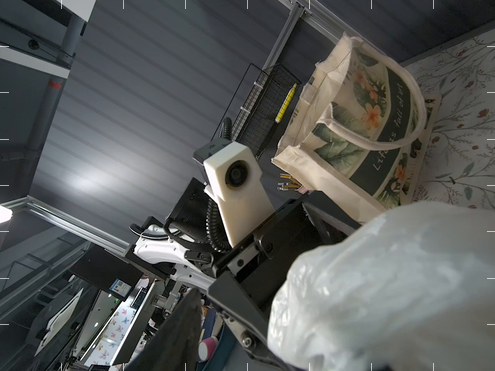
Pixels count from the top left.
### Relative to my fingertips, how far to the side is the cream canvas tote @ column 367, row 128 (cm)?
18.8 to the right

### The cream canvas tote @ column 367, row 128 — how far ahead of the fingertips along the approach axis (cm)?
28.7

